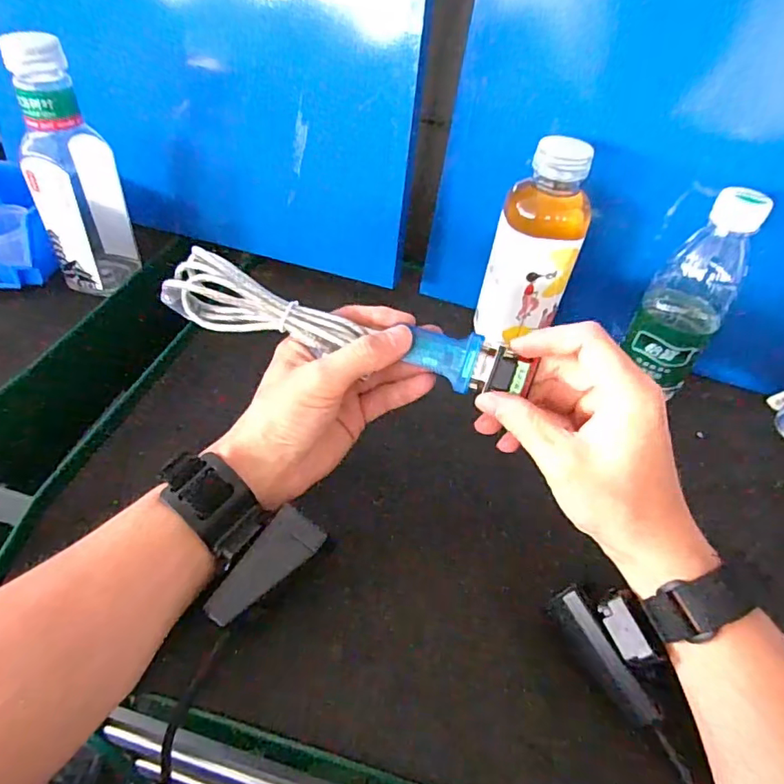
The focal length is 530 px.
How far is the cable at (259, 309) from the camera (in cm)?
32.0
